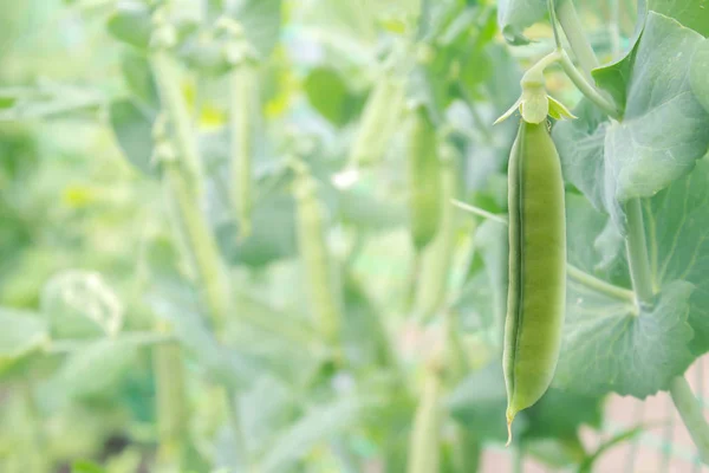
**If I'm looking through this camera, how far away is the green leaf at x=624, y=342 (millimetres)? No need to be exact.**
335

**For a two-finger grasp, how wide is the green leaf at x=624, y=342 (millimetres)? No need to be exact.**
31

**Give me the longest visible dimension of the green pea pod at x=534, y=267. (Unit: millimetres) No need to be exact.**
75

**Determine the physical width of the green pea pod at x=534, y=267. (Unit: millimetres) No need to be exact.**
13

